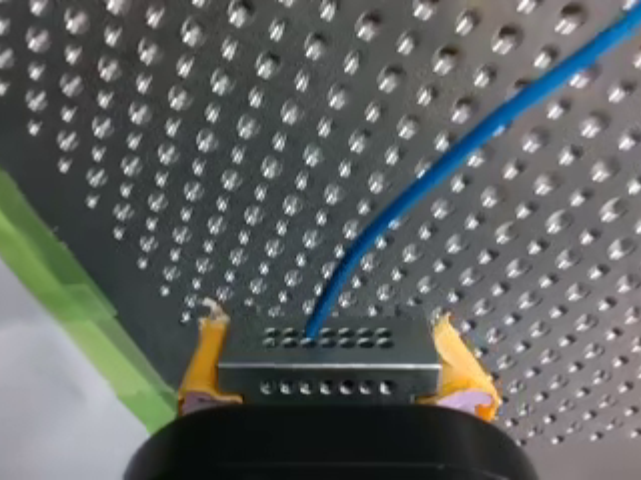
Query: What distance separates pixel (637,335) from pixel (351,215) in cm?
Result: Around 14.1 centimeters.
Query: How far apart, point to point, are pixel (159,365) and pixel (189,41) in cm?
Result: Around 20.4 centimeters.
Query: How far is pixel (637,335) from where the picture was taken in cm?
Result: Around 27.3 centimeters.
